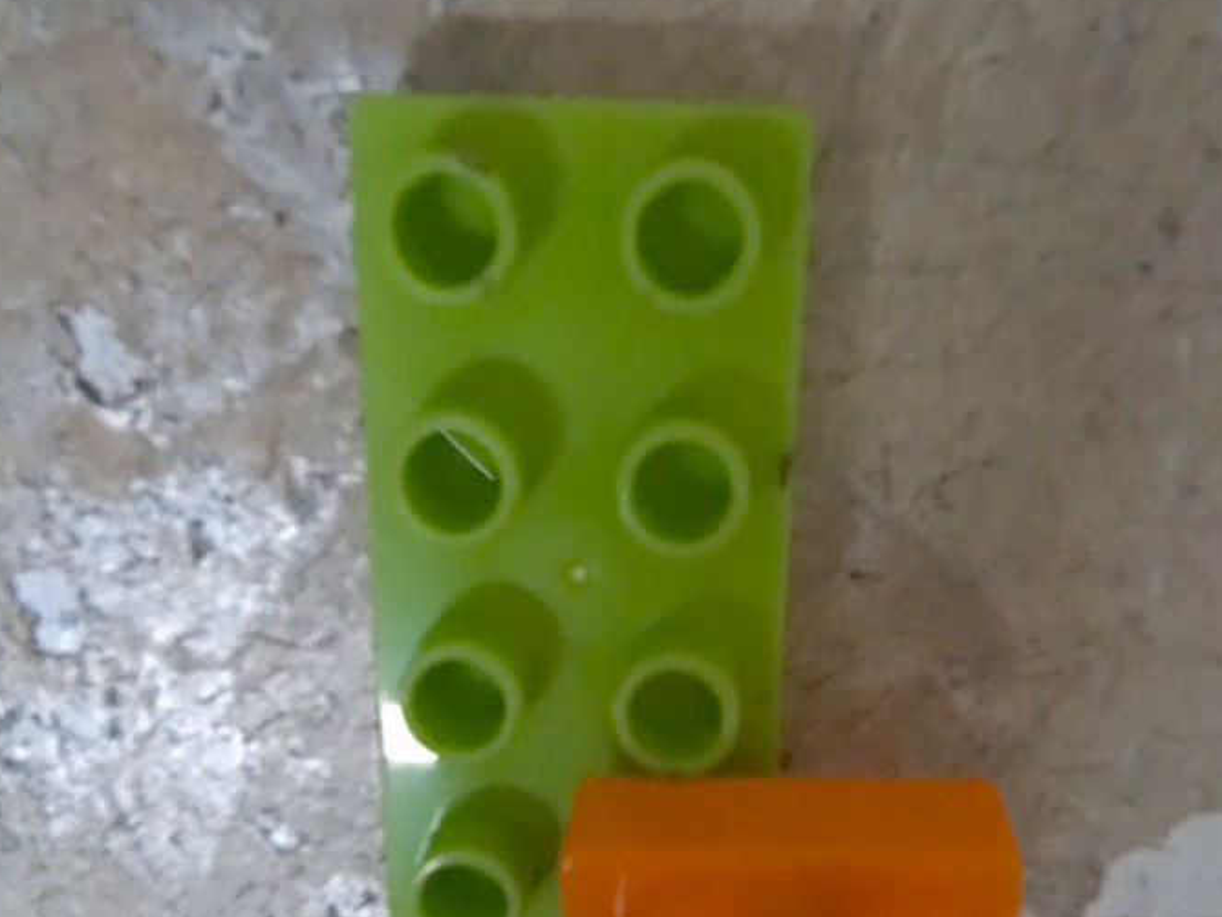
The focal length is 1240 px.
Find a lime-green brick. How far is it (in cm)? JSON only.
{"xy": [584, 242], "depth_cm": 8.5}
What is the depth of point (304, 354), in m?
0.10
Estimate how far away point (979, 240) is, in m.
0.09
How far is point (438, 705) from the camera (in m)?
0.10
